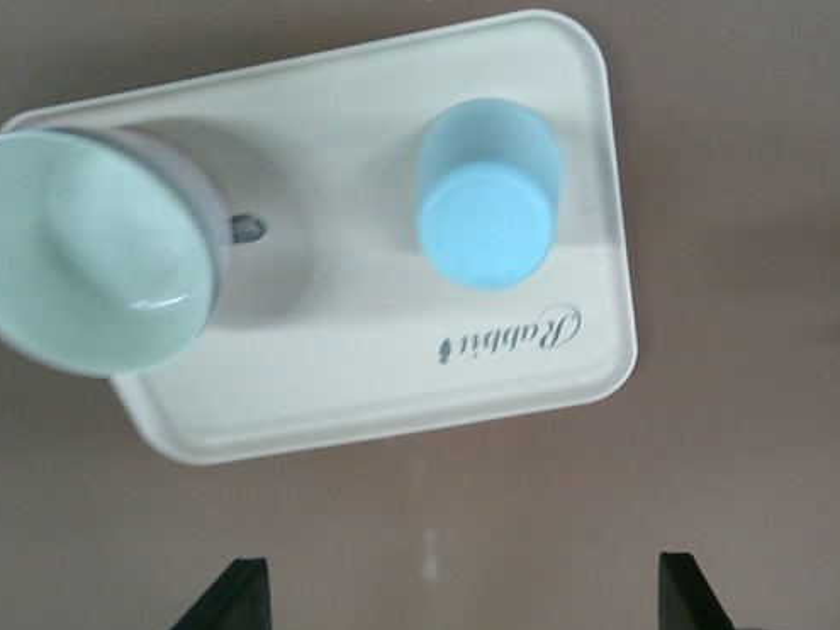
Prompt: How far forward along the gripper's pointing direction does the light blue cup at (489, 214) sit relative to the gripper's fingertips?
Response: 0.10 meters

Prompt: Is the larger cup at (89, 253) located at the right of the gripper, in this picture? Answer yes or no.
Response: no

Prompt: In gripper-forward terms, how far away is the larger cup at (89, 253) from the tips?
Response: 0.18 meters

Prompt: To point the jaws dead-on at the light blue cup at (489, 214), how much should they move horizontally and vertically in the tool frame?
Response: right 0.00 meters; up 0.09 meters

